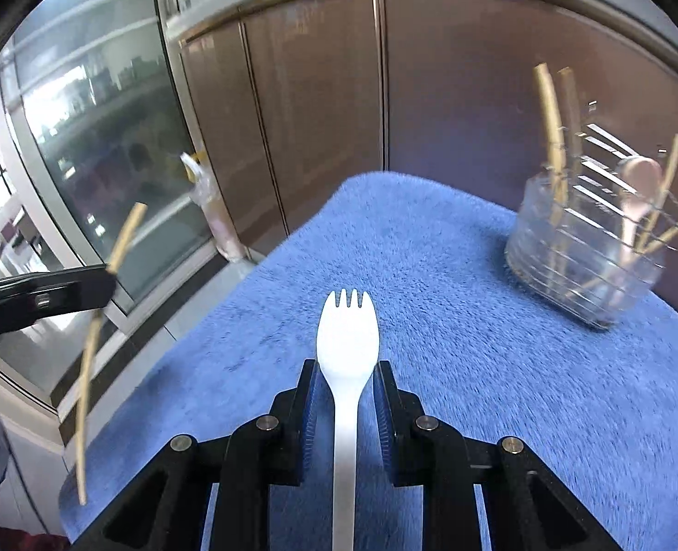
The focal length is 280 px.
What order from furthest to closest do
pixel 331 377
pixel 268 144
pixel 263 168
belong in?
pixel 263 168
pixel 268 144
pixel 331 377

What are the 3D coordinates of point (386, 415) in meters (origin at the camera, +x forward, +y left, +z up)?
(0.088, -0.016, -0.047)

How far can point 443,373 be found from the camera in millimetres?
185

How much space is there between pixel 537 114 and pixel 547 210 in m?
0.135

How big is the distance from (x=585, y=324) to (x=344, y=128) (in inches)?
15.58

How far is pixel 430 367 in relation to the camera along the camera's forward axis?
19.0cm

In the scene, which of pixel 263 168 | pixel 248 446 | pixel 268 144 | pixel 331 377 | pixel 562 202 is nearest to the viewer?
pixel 248 446

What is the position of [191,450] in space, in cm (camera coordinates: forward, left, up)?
(6.2, 4.3, -4.9)

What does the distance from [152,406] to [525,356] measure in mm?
310

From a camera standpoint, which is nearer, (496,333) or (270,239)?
(496,333)

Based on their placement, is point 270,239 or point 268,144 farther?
point 270,239

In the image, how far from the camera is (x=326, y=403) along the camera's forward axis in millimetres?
176

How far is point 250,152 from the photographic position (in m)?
0.552

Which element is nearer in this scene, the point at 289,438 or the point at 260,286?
the point at 289,438

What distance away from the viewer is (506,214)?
296mm

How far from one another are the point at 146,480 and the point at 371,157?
0.427m

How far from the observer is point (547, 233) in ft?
0.589

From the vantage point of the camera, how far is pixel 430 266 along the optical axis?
253 millimetres

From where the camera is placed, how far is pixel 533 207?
0.182 m

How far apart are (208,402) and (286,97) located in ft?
1.459

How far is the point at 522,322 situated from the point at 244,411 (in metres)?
0.233

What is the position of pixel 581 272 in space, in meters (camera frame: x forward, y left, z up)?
(0.169, -0.197, 0.007)

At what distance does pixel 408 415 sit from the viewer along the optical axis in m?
0.082
